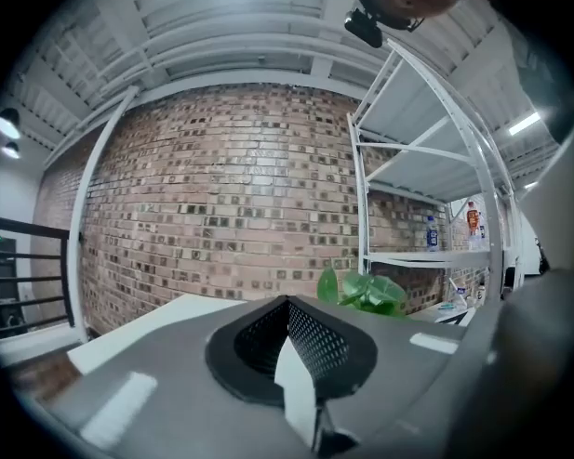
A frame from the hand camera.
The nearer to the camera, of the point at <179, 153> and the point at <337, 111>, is the point at <179, 153>.
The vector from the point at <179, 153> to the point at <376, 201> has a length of 128.1 cm.
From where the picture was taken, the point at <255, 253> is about 67.1 cm away.
